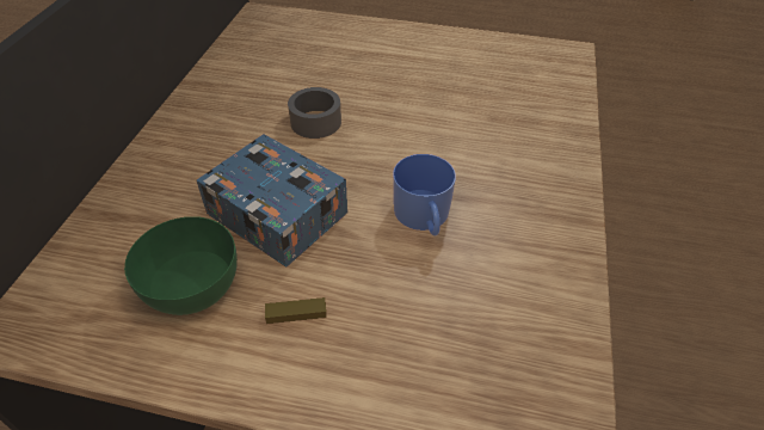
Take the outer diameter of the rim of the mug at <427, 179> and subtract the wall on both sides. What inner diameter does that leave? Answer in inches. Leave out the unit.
3.8

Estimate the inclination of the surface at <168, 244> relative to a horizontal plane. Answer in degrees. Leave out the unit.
70

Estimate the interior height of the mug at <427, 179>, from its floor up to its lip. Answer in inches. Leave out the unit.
3.1

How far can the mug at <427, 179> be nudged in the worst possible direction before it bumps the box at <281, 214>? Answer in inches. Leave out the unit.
2.9

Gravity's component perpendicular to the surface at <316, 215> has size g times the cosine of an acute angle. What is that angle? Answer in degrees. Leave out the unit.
90

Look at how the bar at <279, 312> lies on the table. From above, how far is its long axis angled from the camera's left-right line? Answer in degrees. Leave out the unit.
7

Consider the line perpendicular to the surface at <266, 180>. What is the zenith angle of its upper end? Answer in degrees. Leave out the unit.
0

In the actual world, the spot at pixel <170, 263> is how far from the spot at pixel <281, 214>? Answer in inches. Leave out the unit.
7.6

